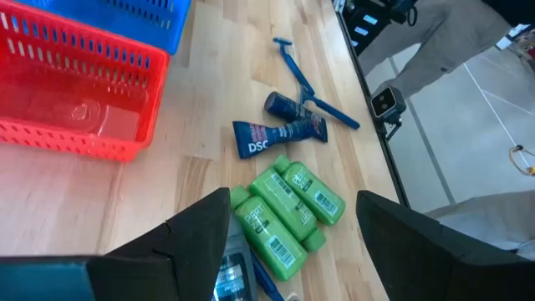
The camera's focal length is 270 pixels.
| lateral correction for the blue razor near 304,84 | Right. |
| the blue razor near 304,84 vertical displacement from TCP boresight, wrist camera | 1.7 cm up. |
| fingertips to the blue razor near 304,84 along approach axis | 29.5 cm. |
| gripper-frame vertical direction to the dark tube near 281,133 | Down. |
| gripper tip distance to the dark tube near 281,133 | 19.7 cm. |
